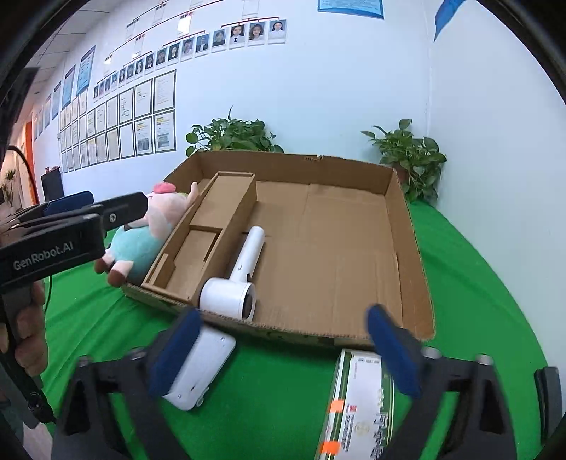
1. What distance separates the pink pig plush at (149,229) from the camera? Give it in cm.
Around 26.5 cm.
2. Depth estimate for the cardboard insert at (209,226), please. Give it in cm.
Around 32.2 cm.
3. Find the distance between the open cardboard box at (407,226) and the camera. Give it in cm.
Around 30.3 cm.
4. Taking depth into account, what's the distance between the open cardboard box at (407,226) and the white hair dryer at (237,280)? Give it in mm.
Around 266 mm.
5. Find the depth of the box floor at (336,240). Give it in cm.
Around 35.9 cm.
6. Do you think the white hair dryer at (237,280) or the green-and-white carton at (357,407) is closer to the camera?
The green-and-white carton.
